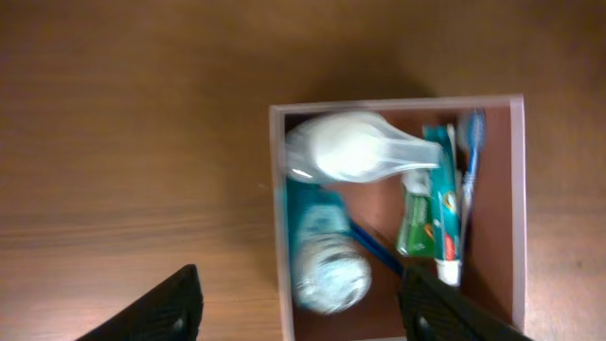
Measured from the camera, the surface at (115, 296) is 32cm away.
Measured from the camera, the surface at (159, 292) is 7cm away.
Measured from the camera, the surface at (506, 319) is 26cm away.
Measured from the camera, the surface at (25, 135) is 30cm away.
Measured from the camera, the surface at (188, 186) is 31cm away.
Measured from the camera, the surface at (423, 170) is 29cm away.
